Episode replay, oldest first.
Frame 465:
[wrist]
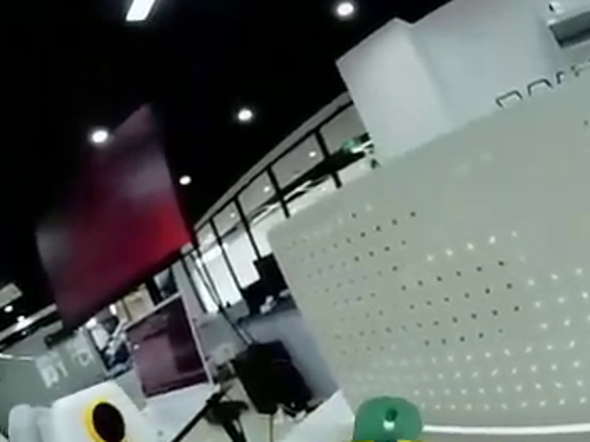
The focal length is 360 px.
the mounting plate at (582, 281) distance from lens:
0.24 metres
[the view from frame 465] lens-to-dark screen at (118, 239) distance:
0.77 metres
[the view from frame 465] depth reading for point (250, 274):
5.78 metres
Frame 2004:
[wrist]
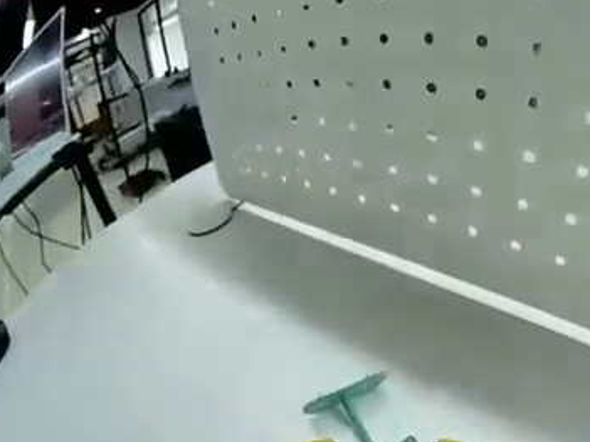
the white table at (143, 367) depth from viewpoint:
0.22 metres
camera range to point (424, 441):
0.13 metres
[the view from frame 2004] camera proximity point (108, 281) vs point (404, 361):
point (404, 361)
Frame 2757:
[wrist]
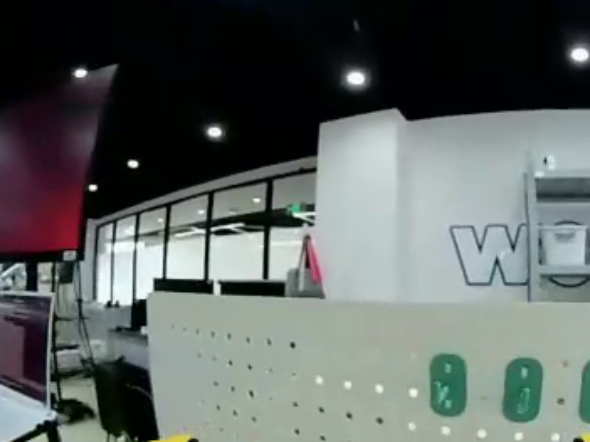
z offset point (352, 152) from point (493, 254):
0.55 metres
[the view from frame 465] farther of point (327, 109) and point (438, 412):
point (327, 109)
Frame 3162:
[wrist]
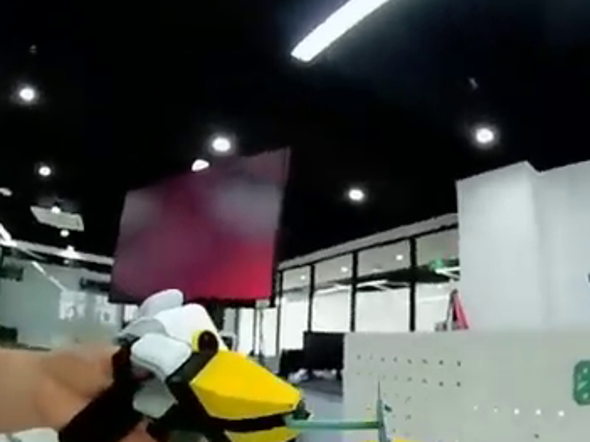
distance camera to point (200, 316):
0.26 metres
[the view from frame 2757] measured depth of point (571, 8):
1.51 metres
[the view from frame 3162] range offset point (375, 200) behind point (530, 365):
4.23 metres
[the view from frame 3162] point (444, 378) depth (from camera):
0.36 metres
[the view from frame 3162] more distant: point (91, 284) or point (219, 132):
point (91, 284)
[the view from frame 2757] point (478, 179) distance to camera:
2.45 metres
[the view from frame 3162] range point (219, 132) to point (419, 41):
2.09 metres
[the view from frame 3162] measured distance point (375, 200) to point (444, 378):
4.25 metres
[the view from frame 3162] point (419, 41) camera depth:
2.16 metres
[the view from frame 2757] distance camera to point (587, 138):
1.98 metres
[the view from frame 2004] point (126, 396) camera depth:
0.20 metres
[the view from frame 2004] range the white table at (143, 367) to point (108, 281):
0.14 metres
